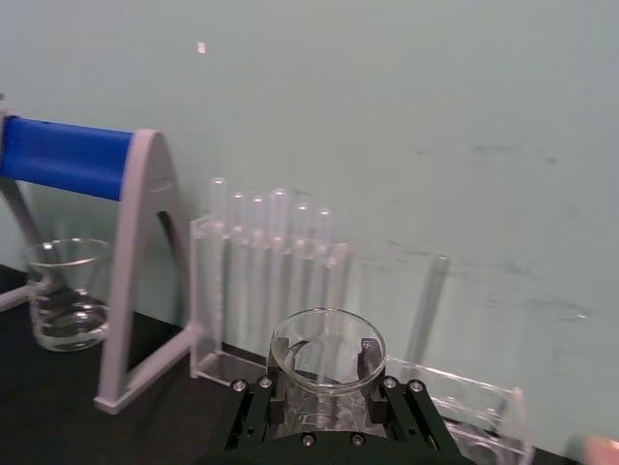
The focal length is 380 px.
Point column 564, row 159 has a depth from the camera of 31.0 centimeters.
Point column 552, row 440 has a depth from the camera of 37.6 centimeters.
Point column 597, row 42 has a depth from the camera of 28.4 centimeters.
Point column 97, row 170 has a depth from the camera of 38.3 centimeters.
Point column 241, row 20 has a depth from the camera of 38.8 centimeters.
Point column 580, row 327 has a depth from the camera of 33.9 centimeters.
